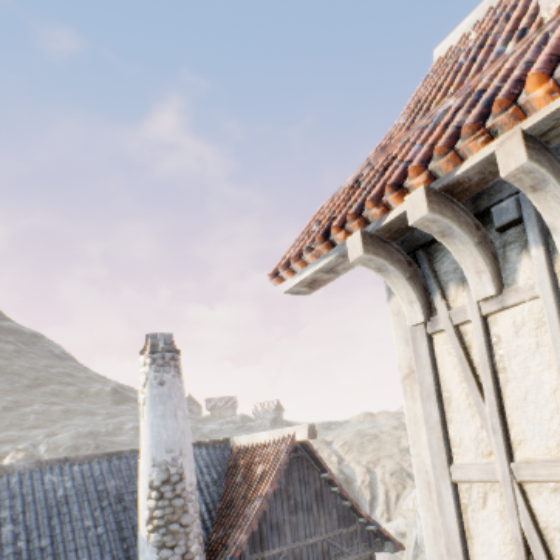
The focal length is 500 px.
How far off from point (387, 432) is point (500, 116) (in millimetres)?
65739

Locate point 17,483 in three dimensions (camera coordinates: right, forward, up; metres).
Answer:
(-5.04, 10.10, -4.05)

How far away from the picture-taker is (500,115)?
6.73 feet

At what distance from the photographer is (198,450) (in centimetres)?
1217

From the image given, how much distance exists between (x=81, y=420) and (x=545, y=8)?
272 feet

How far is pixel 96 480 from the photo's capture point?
1068 cm

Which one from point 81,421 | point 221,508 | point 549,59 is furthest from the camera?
point 81,421

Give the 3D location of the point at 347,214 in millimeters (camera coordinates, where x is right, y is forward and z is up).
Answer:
(444, 3142, 396)

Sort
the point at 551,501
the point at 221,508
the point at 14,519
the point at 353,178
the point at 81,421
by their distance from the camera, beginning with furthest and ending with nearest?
the point at 81,421
the point at 221,508
the point at 14,519
the point at 353,178
the point at 551,501

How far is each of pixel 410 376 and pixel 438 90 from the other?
8.27 ft

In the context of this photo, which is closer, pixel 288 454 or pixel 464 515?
pixel 464 515

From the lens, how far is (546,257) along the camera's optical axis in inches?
89.7

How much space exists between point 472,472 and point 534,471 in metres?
0.41

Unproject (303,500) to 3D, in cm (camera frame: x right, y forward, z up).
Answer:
(55, 1018, -476)

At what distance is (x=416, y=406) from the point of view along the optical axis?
3085mm

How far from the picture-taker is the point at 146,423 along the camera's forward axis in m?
9.09

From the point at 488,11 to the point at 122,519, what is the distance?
410 inches

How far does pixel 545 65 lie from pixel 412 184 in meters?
0.82

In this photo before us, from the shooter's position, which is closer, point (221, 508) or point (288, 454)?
point (288, 454)

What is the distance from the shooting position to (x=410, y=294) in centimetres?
299

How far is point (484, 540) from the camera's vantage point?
96.8 inches

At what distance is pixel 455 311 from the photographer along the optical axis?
2775mm

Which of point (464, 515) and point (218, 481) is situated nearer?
point (464, 515)
